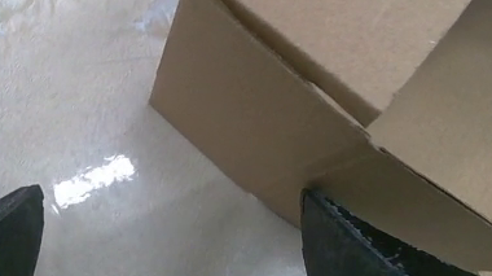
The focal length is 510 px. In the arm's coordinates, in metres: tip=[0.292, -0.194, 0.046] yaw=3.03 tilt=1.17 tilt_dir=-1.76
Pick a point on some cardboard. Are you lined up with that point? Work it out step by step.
Cardboard: at (385, 46)
Where the gripper would land if it went straight down: (156, 216)
Gap right in the picture ≈ 0.035 m
Gap up in the picture ≈ 0.024 m
Picture right, in the arm's axes = (cos(yaw), sin(yaw)) = (cos(3.03), sin(3.03)) = (-0.994, 0.111)
Picture up, in the arm's axes = (-sin(yaw), cos(yaw)) = (-0.111, -0.994)
Move = gap right × picture right + gap up × picture up = 0.035 × (-0.994, 0.111) + 0.024 × (-0.111, -0.994) = (-0.037, -0.020) m
Target = tip + move = (0.292, -0.194) + (-0.037, -0.020) = (0.255, -0.214) m
Distance to move = √((-0.037)² + (-0.020)²) = 0.042 m
Lined up (within 0.02 m)? 0.042 ≥ 0.02, so no
